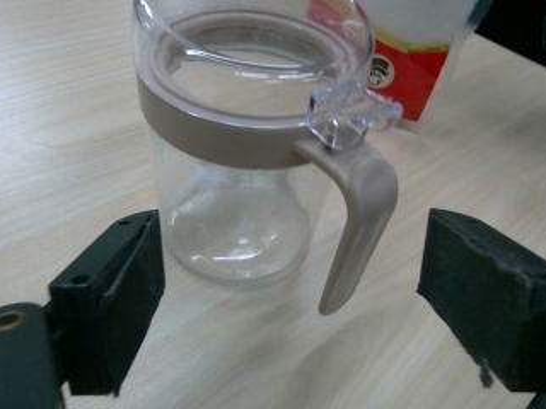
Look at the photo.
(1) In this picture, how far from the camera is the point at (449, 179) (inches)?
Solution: Approximately 9.4 inches.
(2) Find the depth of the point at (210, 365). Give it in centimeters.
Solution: Depth: 14.7 centimeters.
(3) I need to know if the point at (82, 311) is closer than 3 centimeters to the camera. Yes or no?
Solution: No.
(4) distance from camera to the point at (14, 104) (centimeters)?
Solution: Looks like 23.4 centimeters.
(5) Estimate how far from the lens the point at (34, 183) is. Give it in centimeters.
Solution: That's 19.5 centimeters.
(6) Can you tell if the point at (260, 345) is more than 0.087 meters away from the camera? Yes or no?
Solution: Yes.
